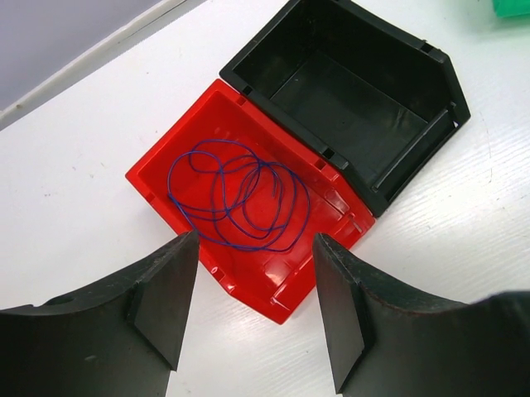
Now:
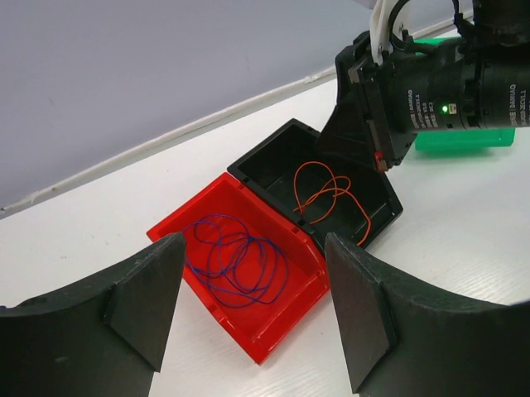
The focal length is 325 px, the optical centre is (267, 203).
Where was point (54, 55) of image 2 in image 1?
out of view
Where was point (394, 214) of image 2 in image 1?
[457, 125]
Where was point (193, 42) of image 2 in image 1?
out of view
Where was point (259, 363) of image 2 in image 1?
[281, 323]
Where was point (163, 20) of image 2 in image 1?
out of view
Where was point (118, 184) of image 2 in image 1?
[90, 97]
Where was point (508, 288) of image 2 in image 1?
out of view
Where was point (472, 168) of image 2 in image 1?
out of view
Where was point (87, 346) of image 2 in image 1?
on the gripper
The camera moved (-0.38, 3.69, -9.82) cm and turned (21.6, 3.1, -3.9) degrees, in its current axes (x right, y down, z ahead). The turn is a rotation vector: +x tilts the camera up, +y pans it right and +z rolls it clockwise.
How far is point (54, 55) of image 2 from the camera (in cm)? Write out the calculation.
Match in image 1: out of view, so can't triangulate
Depth by eye ≈ 42.6 cm
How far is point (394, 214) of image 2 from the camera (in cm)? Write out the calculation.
Match in image 1: (457, 125)
Lens distortion: small
Corrected for the turn = (457, 125) rotated by (-21.6, -3.1, 3.9) degrees = (433, 262)
Shift in y = 262 - 214 = 48 px
Pixels from centre = 262 - 203 = 59 px
Depth = (focal length * move down - pixels from centre * move ahead) / shift = (325 * 3.69 - 59 * (-9.82)) / 48 = (1199.25 - (-579.38)) / 48 = 1778.63 / 48 = 37.1 cm
